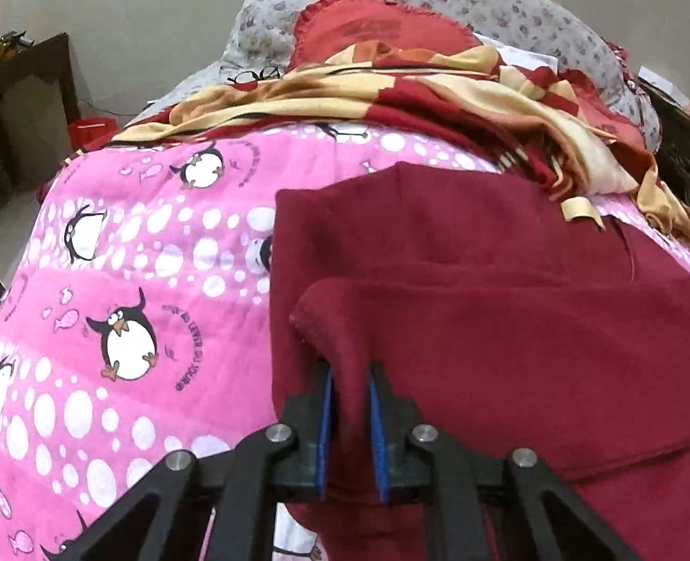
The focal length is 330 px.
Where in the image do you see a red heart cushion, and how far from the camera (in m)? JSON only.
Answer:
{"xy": [375, 31], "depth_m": 0.472}

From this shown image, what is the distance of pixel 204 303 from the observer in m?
0.17

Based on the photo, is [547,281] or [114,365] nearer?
[114,365]

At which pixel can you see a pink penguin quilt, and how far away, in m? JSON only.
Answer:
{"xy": [121, 254], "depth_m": 0.174}

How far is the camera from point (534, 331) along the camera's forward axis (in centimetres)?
14.9

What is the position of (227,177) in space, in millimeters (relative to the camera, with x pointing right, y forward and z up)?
(-79, 202, 70)

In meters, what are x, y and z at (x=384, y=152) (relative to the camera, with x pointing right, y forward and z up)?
(0.029, 0.225, 0.094)

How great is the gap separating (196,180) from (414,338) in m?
0.17

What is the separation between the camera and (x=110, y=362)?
13.2 centimetres

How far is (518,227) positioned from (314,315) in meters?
0.14

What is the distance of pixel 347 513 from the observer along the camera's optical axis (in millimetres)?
103

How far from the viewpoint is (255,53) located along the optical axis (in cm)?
62.9

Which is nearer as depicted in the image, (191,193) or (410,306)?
(410,306)

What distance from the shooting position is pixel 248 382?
149 mm

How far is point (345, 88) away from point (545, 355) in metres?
0.25

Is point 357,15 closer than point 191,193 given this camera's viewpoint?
No

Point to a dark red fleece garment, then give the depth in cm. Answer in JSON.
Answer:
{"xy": [518, 349], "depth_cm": 14.4}

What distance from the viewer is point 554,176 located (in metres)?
0.21

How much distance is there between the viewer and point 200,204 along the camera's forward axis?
0.19 metres

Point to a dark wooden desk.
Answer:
(2, 75)

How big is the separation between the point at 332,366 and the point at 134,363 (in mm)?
107
